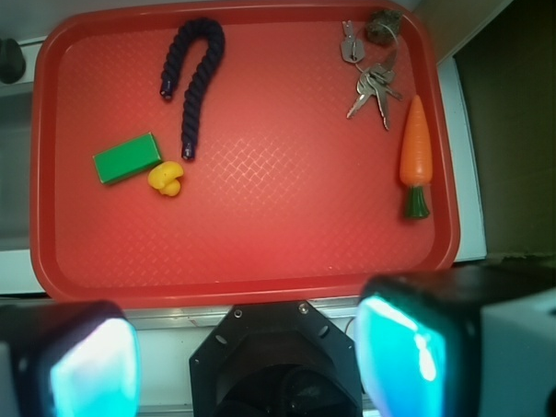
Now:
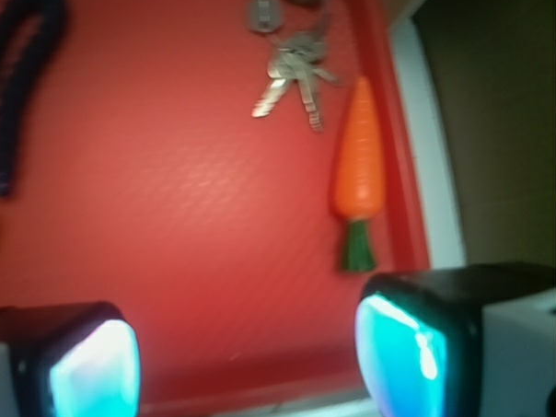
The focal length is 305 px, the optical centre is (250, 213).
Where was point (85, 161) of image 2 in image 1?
[240, 140]
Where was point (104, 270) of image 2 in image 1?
[251, 208]
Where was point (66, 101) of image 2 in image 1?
[227, 102]
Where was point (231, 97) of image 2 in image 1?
[333, 104]
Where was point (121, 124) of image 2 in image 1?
[262, 119]
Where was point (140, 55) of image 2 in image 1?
[274, 75]
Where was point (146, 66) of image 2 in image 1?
[279, 82]
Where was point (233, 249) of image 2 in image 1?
[331, 200]
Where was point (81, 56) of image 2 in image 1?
[236, 73]
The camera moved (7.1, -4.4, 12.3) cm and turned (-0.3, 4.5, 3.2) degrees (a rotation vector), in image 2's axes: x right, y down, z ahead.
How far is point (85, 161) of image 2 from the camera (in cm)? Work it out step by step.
Same point in image 1: (240, 140)
Lens distortion: small
With the camera's turn undone = (240, 140) rotated by (0.3, -4.5, -3.2) degrees = (212, 139)
Disparity in x = 212 - 85 = 127 px
Pixels from centre = 212 - 250 = -38 px
Depth = (focal length * move right - pixels from centre * move ahead) / disparity = (305 * 7.1 - (-38) * 12.3) / 127 = (2165.5 - (-467.4)) / 127 = 2632.9 / 127 = 20.7 cm
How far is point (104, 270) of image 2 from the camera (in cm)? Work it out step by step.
Same point in image 1: (251, 208)
Lens distortion: small
With the camera's turn undone = (251, 208) rotated by (0.3, -4.5, -3.2) degrees = (227, 207)
Disparity in x = 227 - 104 = 123 px
Pixels from centre = 227 - 250 = -23 px
Depth = (focal length * move right - pixels from centre * move ahead) / disparity = (305 * 7.1 - (-23) * 12.3) / 123 = (2165.5 - (-282.9)) / 123 = 2448.4 / 123 = 19.9 cm
